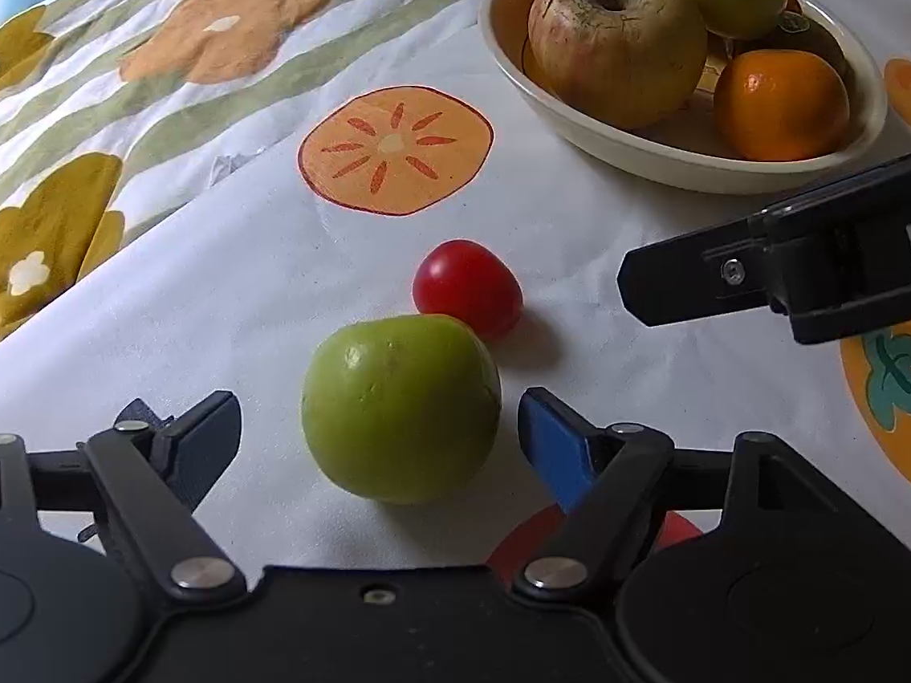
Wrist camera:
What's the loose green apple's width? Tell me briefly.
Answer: 51 millimeters or so.
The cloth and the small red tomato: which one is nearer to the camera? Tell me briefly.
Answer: The small red tomato is nearer the lens.
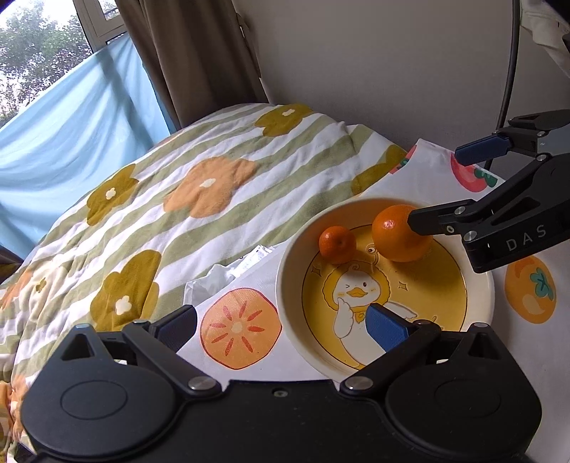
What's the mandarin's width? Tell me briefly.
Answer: 37 millimeters or so.
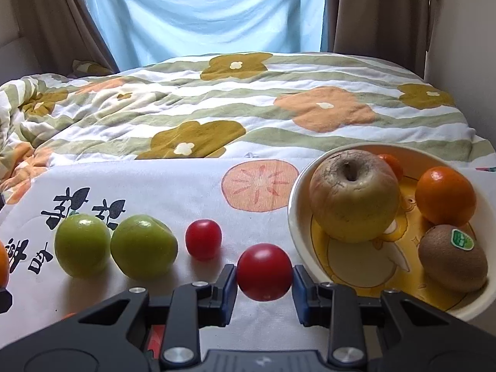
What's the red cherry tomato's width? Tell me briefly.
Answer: 27 millimeters or so.
